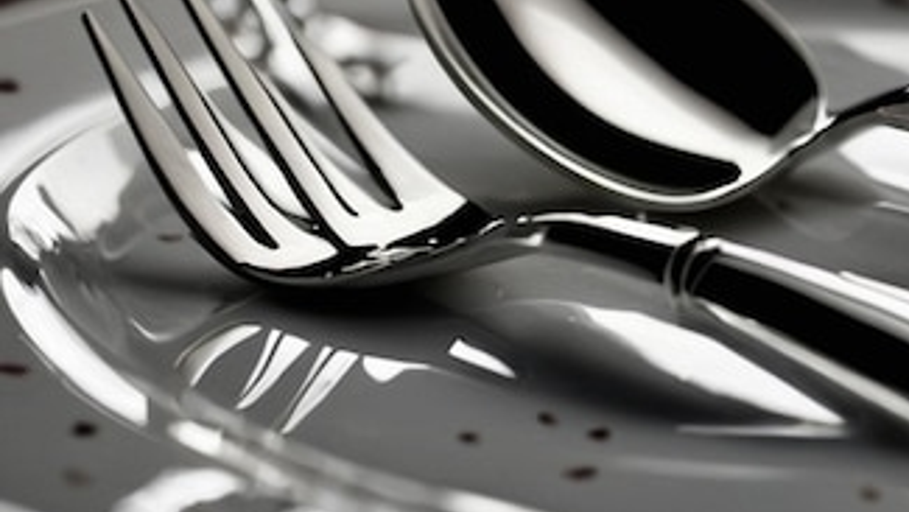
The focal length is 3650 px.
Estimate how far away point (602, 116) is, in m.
0.562
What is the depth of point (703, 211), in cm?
54.4
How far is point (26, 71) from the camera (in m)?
0.578
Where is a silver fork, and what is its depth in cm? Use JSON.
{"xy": [706, 275], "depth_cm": 48.5}
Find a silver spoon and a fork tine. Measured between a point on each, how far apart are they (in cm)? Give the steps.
Silver spoon: pixel (753, 102), depth ≈ 56.8 cm
Fork tine: pixel (180, 172), depth ≈ 52.0 cm
Offset in the image plane ≈ 8.1 cm
Depth offset = 56.8 − 52.0 = 4.8 cm
Total distance = √(offset in the image plane² + depth offset²) = √(8.1² + 4.8²) = 9.4 cm
